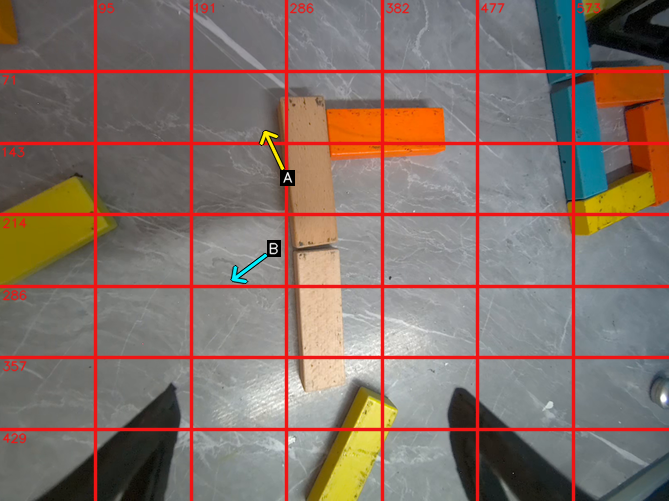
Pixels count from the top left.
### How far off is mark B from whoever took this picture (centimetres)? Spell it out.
Eighteen centimetres

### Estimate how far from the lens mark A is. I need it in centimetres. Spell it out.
Eighteen centimetres

